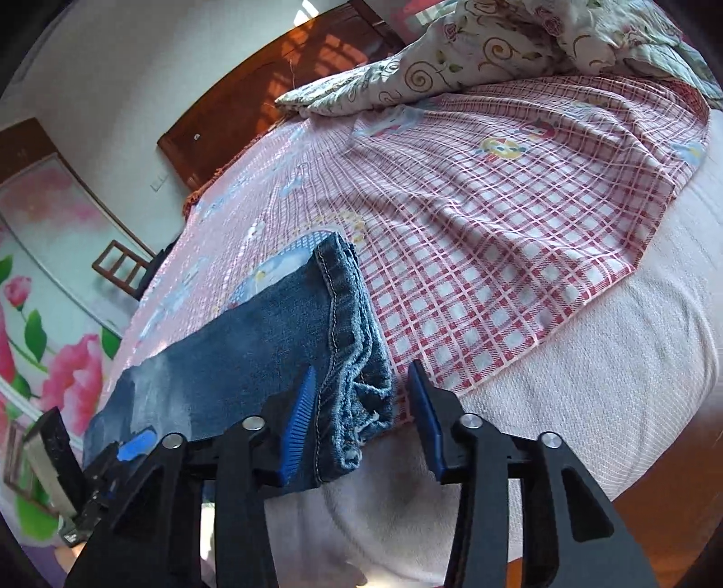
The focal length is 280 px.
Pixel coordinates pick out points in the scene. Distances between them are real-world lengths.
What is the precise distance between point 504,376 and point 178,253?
1047mm

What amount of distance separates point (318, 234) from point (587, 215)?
0.21m

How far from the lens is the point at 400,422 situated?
114 millimetres

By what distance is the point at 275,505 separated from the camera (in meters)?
0.12

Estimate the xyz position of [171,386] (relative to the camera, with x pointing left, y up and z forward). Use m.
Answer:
(0.196, -0.086, 0.229)

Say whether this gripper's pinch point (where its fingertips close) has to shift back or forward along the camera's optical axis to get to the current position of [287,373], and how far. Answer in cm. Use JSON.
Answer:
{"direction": "forward", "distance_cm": 2.1}

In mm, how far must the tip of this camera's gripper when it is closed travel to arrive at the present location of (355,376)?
9

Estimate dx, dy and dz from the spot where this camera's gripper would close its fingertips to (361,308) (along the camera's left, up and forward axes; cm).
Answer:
(0.1, 3.4, 1.4)

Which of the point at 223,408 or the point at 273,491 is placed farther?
the point at 223,408

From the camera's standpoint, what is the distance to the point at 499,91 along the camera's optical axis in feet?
0.77

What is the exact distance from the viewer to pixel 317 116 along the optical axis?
856 mm

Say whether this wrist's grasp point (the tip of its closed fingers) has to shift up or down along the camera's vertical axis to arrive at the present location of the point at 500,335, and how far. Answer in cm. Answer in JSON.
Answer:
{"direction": "up", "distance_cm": 2.3}

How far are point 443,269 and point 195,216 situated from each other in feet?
4.58

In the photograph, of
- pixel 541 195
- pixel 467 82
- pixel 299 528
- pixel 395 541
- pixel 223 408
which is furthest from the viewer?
pixel 467 82

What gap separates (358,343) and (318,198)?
0.23 metres

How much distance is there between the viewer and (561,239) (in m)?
0.11

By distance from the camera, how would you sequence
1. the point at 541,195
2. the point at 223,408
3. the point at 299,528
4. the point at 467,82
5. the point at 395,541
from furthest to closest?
the point at 467,82 → the point at 223,408 → the point at 541,195 → the point at 299,528 → the point at 395,541

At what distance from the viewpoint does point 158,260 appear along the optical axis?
4.413 feet

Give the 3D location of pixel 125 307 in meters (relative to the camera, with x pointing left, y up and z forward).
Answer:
(1.643, -0.027, 1.422)

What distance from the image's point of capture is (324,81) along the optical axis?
3.461ft

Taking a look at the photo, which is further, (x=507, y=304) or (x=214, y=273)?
(x=214, y=273)

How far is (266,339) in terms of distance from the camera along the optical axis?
178 mm

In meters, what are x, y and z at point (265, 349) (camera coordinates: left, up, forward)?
(0.063, -0.030, 0.173)

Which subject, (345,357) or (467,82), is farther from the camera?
(467,82)

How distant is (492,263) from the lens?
0.13 metres

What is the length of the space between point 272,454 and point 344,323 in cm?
8.5

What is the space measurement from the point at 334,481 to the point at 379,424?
0.04 metres
